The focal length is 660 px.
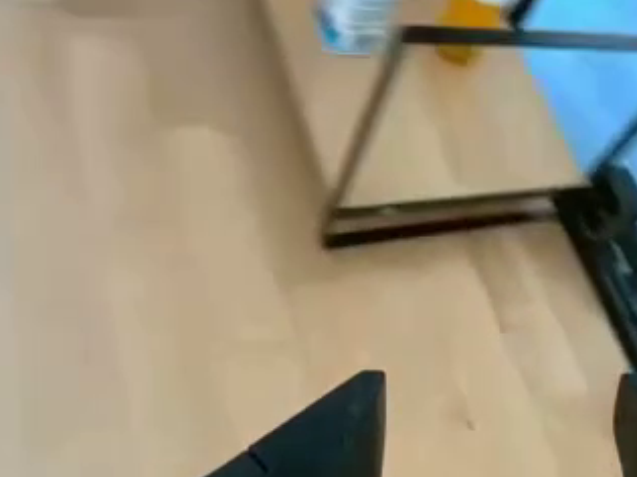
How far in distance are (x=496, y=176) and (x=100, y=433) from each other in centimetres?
29.6

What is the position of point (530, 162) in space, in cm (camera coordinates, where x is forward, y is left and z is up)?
(47.3, -15.8, 5.7)

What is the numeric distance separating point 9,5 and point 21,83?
0.074 m

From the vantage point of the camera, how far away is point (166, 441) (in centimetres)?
35.8

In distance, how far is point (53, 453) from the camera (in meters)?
0.346

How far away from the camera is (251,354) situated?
39.6cm

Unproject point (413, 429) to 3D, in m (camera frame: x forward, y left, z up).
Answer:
(0.388, -0.058, -0.116)

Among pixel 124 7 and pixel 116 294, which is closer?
pixel 116 294

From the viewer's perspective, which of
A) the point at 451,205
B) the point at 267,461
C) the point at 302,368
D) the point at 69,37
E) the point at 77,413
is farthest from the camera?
the point at 69,37

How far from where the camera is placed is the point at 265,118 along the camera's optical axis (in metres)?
0.505

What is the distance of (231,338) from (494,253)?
0.676ft

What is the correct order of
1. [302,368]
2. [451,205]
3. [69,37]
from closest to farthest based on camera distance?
1. [302,368]
2. [451,205]
3. [69,37]

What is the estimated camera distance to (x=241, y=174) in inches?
18.54

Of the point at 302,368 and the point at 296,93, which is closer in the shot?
the point at 302,368

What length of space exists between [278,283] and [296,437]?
35.2 cm

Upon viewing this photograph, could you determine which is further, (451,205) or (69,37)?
(69,37)

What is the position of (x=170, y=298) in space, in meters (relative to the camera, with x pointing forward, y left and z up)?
(0.408, 0.085, -0.036)

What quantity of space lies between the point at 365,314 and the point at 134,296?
0.138 metres

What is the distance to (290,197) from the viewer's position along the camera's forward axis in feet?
1.542

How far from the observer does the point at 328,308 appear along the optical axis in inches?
16.71

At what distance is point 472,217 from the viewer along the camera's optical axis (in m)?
0.497

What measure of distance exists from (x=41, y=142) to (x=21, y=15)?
11.4 cm

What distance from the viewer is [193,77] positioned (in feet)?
1.681
